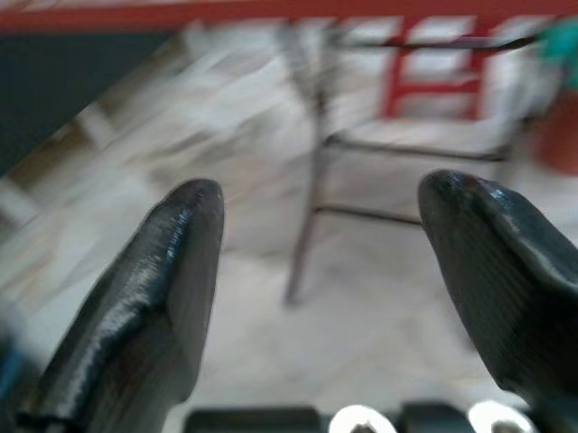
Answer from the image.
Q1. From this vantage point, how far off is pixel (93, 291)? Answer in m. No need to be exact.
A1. about 0.06 m

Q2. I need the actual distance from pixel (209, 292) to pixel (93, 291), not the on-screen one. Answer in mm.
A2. about 26 mm

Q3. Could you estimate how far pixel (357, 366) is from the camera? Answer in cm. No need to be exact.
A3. about 78 cm

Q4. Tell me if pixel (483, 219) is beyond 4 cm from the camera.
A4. yes

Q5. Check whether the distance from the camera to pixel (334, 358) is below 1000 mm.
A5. yes

